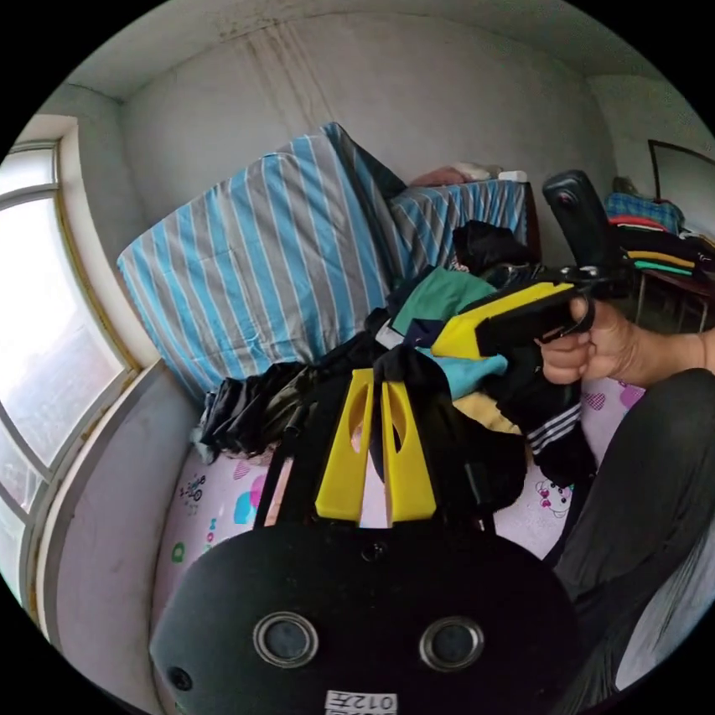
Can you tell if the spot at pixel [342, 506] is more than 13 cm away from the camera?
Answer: No.
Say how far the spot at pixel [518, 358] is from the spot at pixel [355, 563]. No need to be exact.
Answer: Somewhere around 69 cm.
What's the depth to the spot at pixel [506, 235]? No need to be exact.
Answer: Roughly 95 cm from the viewpoint.
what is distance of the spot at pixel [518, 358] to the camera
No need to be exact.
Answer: Maybe 56 cm.
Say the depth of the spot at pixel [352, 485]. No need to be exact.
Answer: Approximately 7 cm.
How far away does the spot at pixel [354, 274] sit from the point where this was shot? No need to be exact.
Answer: Close to 93 cm.
